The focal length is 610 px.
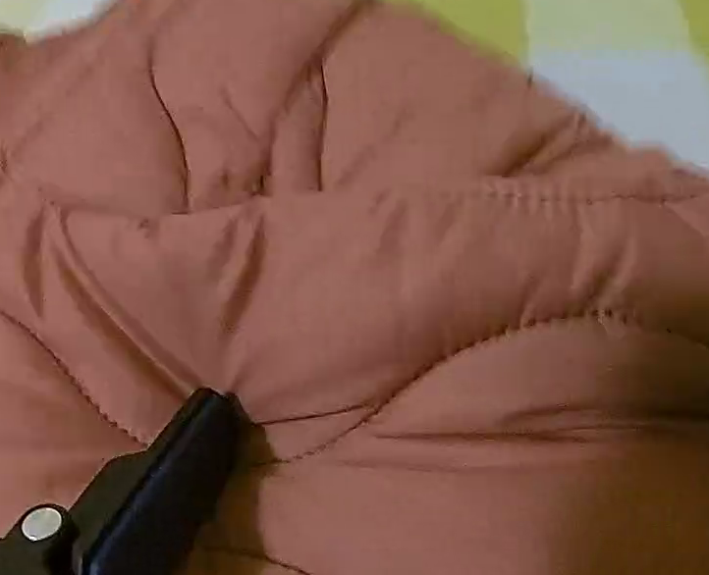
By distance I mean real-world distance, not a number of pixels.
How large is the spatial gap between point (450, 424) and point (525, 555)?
0.024 m

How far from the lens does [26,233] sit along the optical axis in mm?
143

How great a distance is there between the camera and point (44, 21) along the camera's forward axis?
25.6 centimetres

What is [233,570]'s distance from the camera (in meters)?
0.096

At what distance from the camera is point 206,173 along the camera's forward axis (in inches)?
5.55

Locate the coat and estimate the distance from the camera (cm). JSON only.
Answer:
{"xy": [192, 247], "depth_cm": 11.7}

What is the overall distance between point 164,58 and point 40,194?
54 millimetres

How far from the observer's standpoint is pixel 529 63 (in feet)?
0.588

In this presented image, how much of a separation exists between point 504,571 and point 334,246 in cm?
6.0

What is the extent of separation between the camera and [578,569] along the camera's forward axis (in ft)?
0.244

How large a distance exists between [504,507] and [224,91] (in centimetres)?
12.1

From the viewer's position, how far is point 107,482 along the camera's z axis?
0.087 m

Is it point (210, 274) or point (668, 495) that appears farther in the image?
point (210, 274)

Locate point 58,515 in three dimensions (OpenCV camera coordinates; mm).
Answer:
(-44, 33, 76)

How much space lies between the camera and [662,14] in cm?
18.1

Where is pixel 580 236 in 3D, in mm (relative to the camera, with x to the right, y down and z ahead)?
(36, -8, 91)

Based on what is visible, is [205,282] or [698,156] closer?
[205,282]

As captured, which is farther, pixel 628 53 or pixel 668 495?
pixel 628 53
